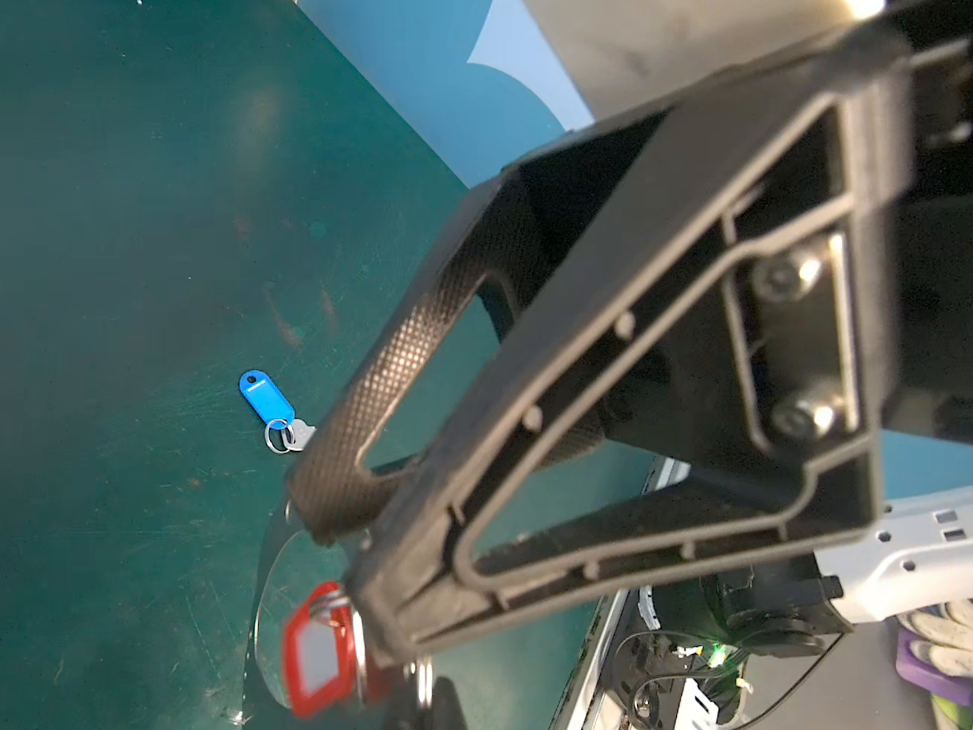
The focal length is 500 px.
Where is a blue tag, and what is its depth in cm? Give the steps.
Position in the image: (263, 395)
Edges: (245, 372), (287, 426)
Apparent size = √((287 − 245)² + (426 − 372)²) = 68 px
Real size ≈ 4.9 cm
Distance = focal length × real size / apparent size = 500 × 4.9 / 68 = 36.0 cm
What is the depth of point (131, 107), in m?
0.413
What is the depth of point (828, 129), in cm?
6.2
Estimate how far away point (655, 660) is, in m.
0.392
